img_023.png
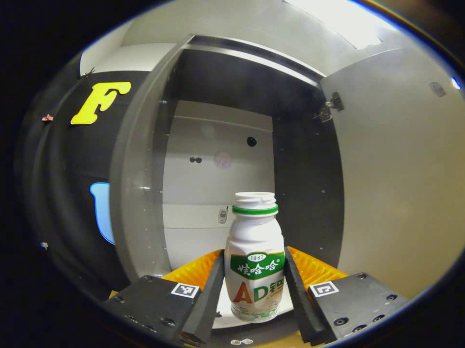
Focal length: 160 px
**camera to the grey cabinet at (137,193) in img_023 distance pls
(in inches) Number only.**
6.5

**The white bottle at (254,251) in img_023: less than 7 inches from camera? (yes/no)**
yes

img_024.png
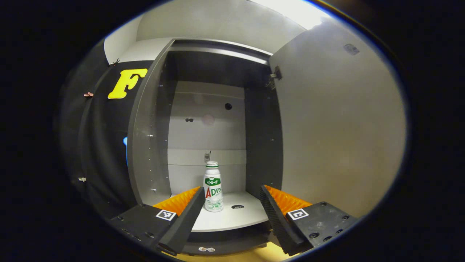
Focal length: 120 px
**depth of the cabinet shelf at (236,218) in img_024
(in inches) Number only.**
10.4

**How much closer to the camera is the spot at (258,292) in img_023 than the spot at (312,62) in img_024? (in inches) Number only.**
3.0

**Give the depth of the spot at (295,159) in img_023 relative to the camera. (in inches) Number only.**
16.0

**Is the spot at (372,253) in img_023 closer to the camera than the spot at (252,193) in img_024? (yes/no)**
yes

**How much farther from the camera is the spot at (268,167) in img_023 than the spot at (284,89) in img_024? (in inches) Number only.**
9.3

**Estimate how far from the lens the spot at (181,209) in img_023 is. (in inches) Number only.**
15.9

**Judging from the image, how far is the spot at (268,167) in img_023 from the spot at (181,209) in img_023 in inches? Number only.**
12.4

